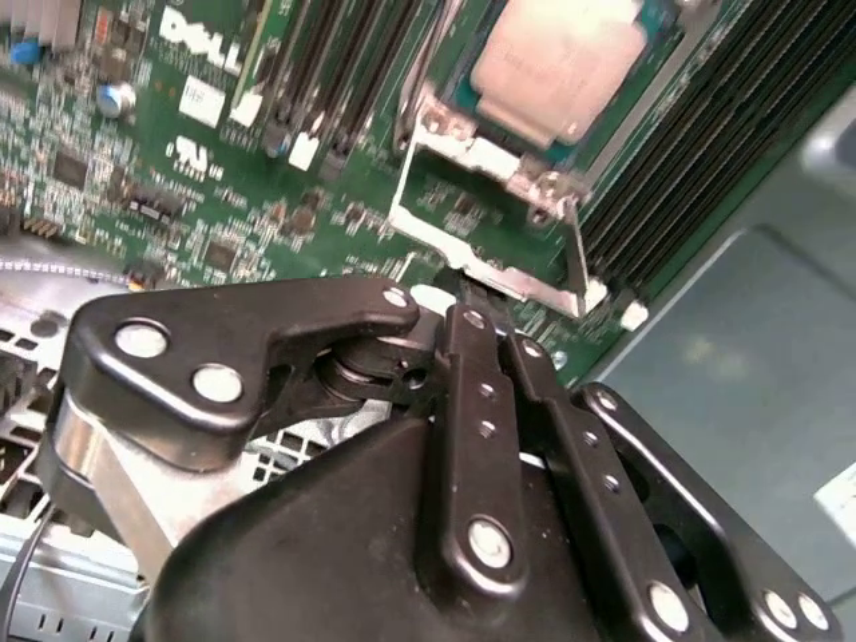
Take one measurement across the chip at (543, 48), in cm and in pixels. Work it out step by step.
Physical size ≈ 4.3 cm
Opposite edges: (497, 22), (616, 91)
Size in pixels = √((616 − 497)² + (91 − 22)²) = 138 px
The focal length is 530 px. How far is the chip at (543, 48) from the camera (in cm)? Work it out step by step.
Depth = focal length × physical size ÷ size in pixels = 530 × 4.3 ÷ 138 = 16.5 cm
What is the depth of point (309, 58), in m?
0.164
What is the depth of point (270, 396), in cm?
9.5
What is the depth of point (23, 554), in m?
0.173
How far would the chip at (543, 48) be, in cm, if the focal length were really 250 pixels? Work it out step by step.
Depth = focal length × physical size ÷ size in pixels = 250 × 4.3 ÷ 138 = 7.8 cm
